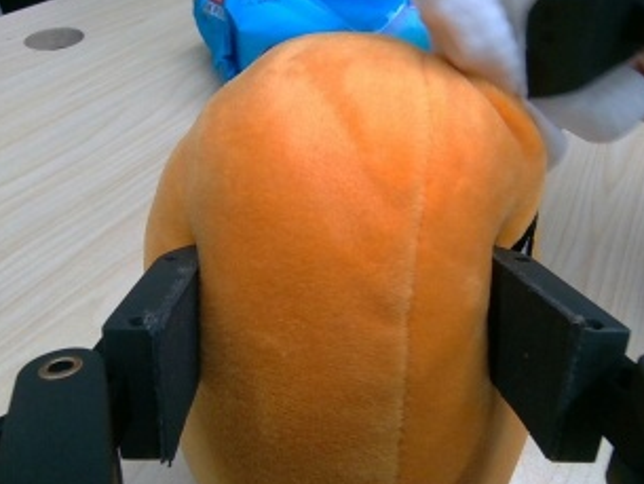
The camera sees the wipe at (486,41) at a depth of 10 cm.
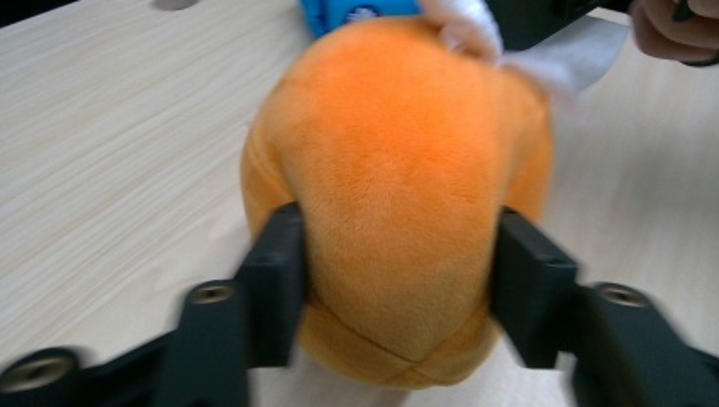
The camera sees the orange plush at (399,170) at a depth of 8 cm.
